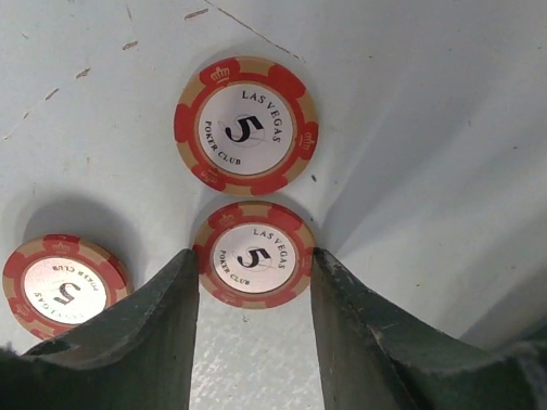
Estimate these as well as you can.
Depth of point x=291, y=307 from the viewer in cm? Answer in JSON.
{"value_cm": 16.0}

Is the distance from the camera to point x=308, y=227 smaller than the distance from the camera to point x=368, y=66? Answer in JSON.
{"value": false}

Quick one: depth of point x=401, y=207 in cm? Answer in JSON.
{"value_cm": 14.3}

